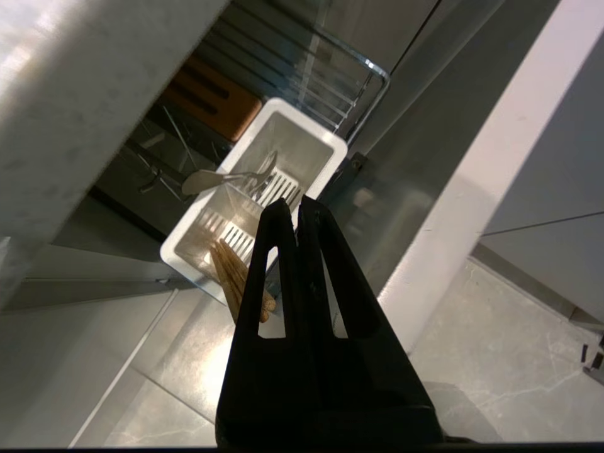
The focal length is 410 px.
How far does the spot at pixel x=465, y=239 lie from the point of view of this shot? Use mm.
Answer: About 142 millimeters
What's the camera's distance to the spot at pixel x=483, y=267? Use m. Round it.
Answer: About 0.95 meters
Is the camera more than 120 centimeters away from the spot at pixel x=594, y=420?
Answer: No
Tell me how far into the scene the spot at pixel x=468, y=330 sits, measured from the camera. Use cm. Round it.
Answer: About 92 centimeters
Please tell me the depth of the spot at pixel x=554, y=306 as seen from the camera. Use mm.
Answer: About 923 millimeters
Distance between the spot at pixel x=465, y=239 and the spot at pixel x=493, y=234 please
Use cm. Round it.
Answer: About 70 centimeters
